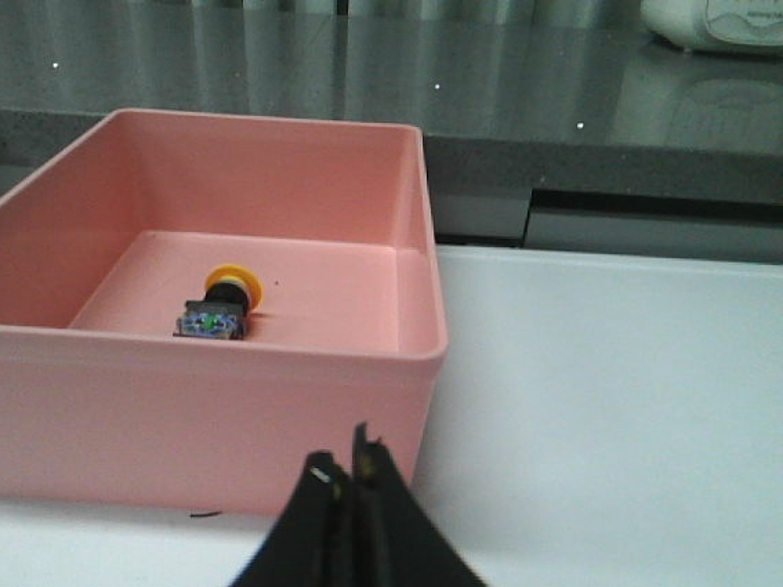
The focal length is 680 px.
how far is the big pink plastic bin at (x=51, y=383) in front of gripper along the direction its pointing
No need to be exact. -> 154 millimeters in the pointing direction.
To grab the big pink plastic bin, do I steer left or right? -> Left.
